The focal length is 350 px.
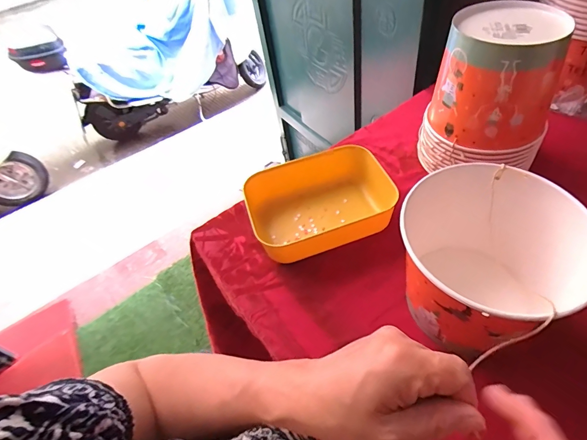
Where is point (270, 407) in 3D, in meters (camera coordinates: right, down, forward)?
(-0.015, 0.128, 0.247)

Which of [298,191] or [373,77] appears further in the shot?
[373,77]

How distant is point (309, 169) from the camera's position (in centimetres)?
50.7

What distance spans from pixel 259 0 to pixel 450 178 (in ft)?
3.41

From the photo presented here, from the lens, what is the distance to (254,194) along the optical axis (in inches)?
19.63

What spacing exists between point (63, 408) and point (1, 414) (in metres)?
0.03

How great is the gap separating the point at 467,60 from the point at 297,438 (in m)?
0.58

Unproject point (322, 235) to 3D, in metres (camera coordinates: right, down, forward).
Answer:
(0.037, 0.018, 0.420)

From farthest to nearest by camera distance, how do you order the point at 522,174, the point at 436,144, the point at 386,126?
the point at 386,126
the point at 436,144
the point at 522,174

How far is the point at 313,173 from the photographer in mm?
511

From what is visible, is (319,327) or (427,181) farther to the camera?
(319,327)

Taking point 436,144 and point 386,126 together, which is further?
point 386,126

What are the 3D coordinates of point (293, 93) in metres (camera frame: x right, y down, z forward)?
(0.001, -0.496, 1.329)

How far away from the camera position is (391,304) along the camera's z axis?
40.9cm

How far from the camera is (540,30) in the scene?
0.37 meters

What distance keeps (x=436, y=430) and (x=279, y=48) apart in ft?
4.08

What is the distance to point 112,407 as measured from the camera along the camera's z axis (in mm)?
272

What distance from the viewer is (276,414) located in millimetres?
242

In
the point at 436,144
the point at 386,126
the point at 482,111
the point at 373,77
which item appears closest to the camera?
the point at 482,111

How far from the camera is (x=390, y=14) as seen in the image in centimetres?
67.5

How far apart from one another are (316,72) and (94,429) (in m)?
0.98

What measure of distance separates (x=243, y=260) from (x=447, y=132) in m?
0.33

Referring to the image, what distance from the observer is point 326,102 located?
1347 mm
